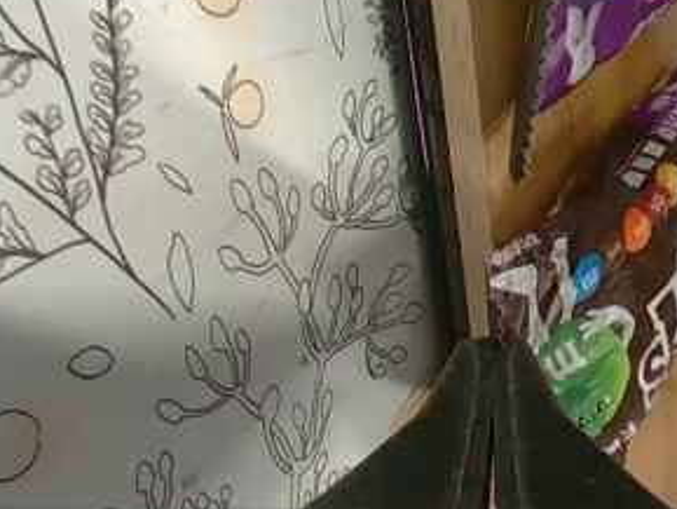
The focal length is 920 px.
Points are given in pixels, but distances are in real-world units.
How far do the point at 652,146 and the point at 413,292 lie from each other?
58 mm

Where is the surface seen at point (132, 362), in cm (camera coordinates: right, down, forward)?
(-2.7, 1.4, 12.9)

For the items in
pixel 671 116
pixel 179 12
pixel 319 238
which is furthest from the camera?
pixel 671 116

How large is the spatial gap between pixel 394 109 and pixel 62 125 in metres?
0.063

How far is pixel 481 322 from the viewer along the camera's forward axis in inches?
6.82

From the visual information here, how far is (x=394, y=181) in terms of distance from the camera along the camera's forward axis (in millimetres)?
166

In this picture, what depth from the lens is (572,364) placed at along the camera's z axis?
16.1cm

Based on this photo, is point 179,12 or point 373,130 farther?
point 373,130

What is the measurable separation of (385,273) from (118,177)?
0.193ft

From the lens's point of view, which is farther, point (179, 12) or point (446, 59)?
point (446, 59)

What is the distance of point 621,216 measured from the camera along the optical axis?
0.171m

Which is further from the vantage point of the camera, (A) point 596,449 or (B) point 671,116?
(B) point 671,116

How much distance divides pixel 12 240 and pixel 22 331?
0.036 feet

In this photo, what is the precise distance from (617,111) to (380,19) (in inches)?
2.54

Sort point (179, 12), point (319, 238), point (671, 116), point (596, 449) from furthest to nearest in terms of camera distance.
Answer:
1. point (671, 116)
2. point (319, 238)
3. point (179, 12)
4. point (596, 449)

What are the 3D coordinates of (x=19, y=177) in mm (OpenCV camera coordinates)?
(-36, -9, 113)

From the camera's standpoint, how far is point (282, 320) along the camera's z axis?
0.150 metres

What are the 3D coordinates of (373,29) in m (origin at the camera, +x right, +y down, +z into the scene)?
(0.006, -0.038, 0.155)

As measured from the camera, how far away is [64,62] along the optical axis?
0.377 feet

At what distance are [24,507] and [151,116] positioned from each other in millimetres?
51

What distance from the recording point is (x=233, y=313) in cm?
14.2

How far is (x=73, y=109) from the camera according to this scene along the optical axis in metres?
0.117

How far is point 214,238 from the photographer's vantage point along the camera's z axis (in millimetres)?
136
